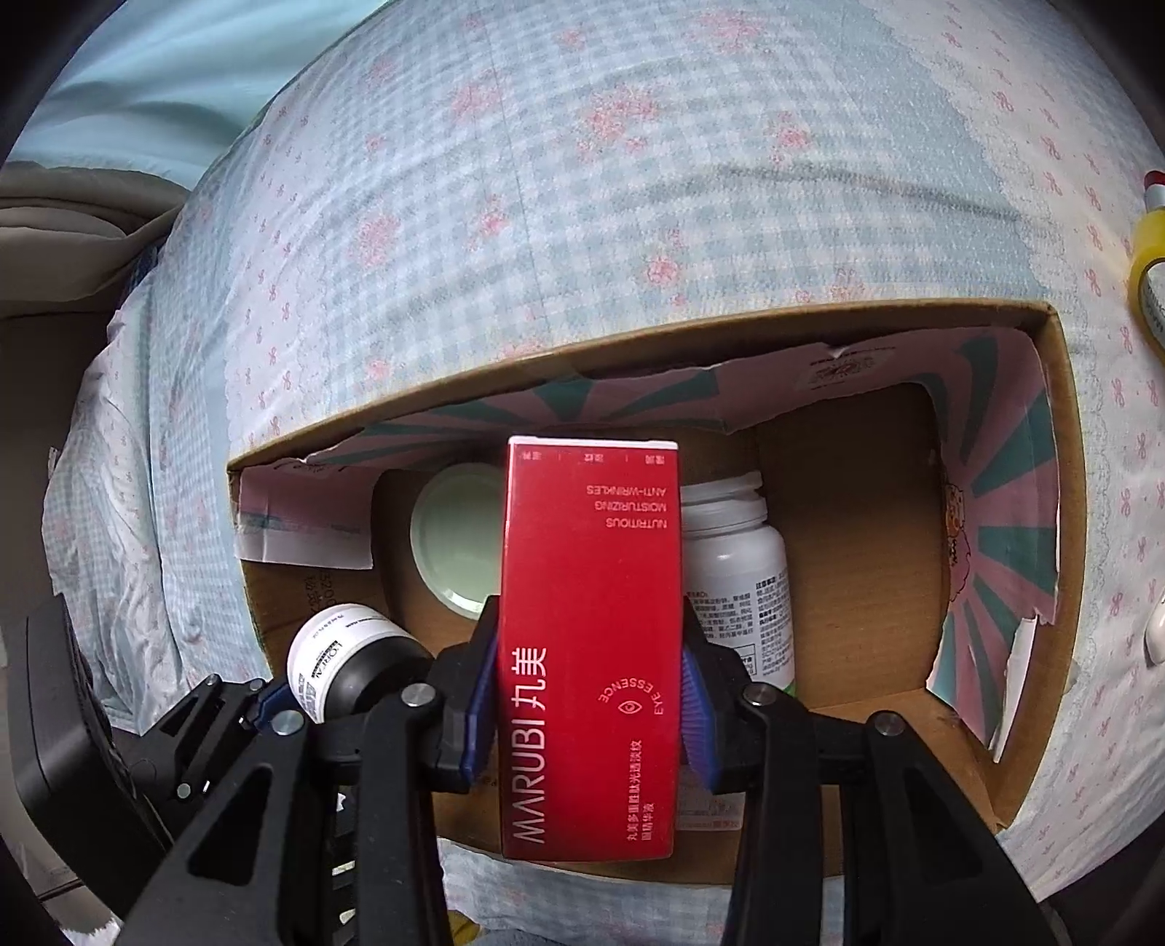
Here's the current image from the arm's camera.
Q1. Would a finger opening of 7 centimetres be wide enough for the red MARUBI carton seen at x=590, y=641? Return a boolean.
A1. true

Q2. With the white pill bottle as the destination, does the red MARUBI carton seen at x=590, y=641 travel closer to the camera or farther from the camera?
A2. farther

